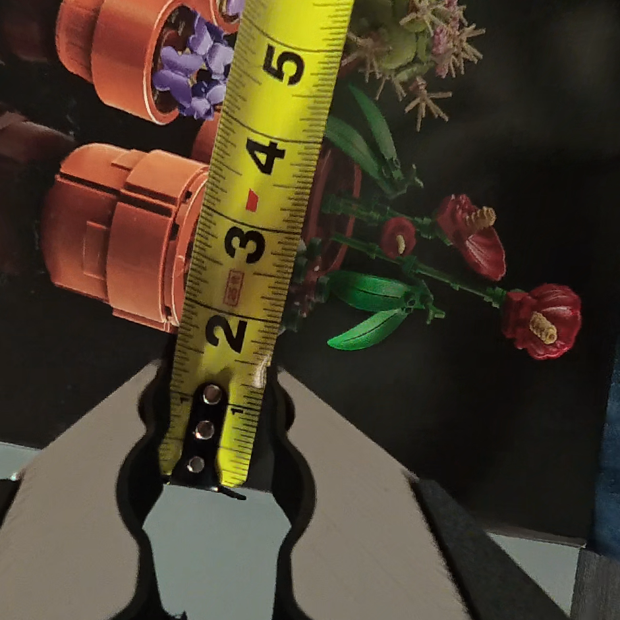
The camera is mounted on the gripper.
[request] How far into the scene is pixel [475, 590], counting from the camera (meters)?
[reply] 0.072
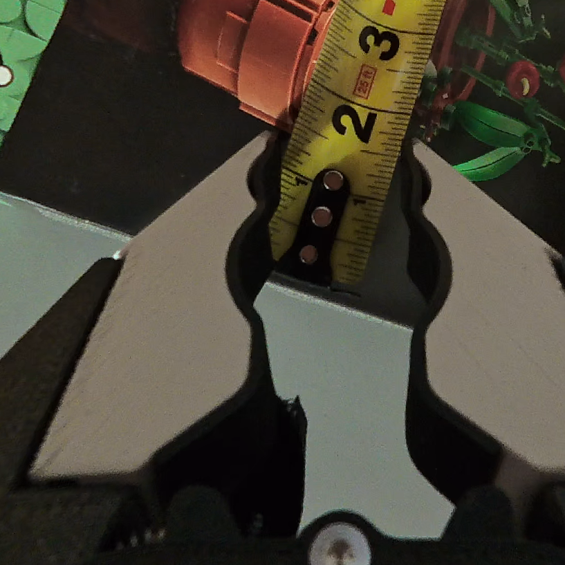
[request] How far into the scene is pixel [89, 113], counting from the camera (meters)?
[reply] 0.135
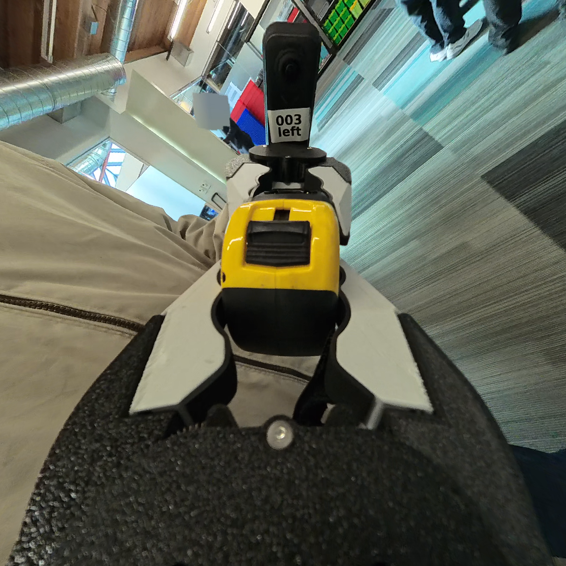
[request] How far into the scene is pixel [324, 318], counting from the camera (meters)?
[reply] 0.093
